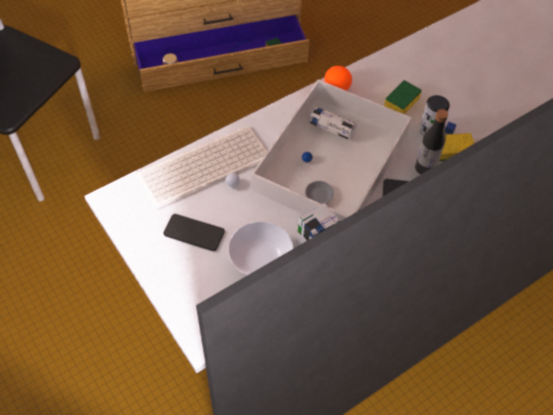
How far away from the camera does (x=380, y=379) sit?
8.091 feet

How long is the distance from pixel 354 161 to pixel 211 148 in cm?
41.1

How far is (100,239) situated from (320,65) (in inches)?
53.38

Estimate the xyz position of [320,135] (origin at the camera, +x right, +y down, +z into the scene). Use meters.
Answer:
(0.130, -0.211, 2.112)

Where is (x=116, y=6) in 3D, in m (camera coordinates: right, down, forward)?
(-0.816, -1.023, 3.676)

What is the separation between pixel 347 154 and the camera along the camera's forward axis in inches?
81.68

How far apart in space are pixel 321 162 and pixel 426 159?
0.958 ft

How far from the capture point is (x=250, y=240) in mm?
1897

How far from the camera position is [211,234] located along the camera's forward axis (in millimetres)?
1908

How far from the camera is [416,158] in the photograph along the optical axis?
2.075m

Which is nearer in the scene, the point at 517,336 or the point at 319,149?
the point at 319,149

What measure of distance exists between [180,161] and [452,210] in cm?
79.1

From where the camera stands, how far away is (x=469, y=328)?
2719 millimetres

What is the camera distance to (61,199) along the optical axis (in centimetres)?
300.9

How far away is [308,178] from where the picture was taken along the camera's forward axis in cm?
202.4

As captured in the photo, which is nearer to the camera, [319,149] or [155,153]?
[319,149]

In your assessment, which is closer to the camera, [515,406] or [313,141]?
[313,141]
